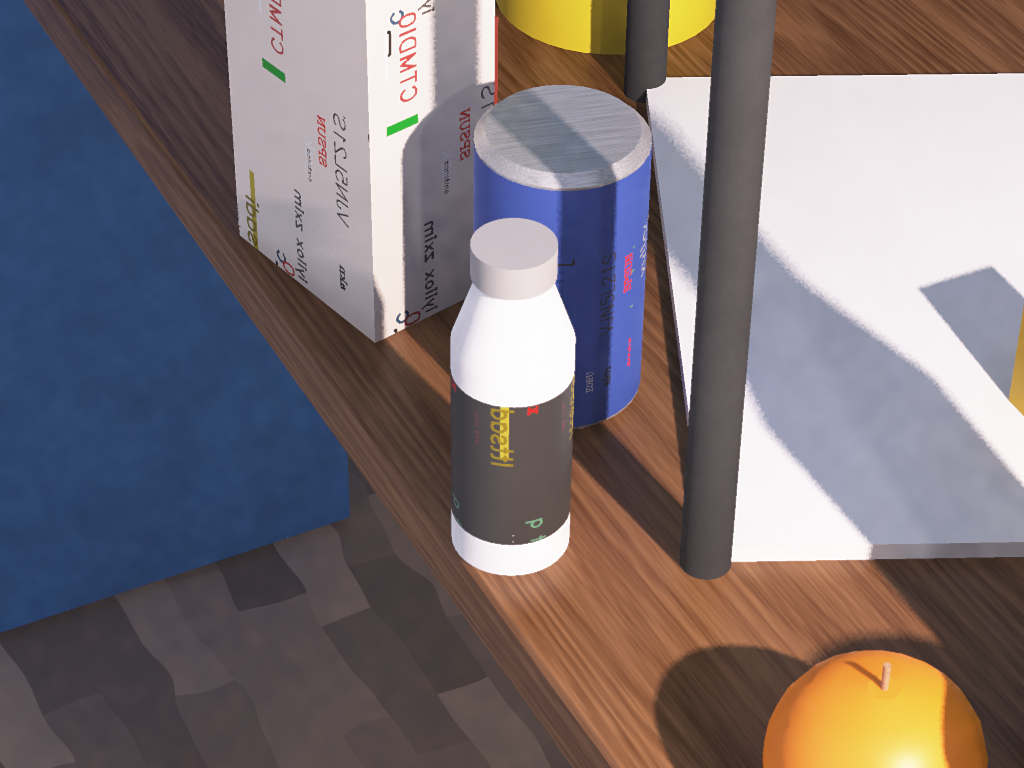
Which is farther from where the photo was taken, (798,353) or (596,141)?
(798,353)

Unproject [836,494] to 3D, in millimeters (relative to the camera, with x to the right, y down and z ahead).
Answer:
(122, 41, 1045)

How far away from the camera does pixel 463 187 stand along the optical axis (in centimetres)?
111.0

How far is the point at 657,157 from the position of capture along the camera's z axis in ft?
3.986

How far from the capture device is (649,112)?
124.3cm

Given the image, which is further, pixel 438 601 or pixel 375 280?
pixel 438 601

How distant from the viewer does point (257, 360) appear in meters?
2.113

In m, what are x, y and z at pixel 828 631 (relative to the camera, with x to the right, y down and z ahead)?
(0.113, 0.089, 0.999)

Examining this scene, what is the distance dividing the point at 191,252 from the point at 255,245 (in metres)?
0.861

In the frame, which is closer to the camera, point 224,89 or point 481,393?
point 481,393

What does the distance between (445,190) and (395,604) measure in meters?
1.112

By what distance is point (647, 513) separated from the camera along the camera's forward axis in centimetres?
104.7

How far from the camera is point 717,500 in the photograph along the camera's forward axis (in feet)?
3.262

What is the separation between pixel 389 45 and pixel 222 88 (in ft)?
0.792

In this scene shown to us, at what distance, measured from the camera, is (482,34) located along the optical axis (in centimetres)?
107.2

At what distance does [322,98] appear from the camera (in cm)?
107.6

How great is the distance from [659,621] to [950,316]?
0.211m

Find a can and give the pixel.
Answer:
(593,216)
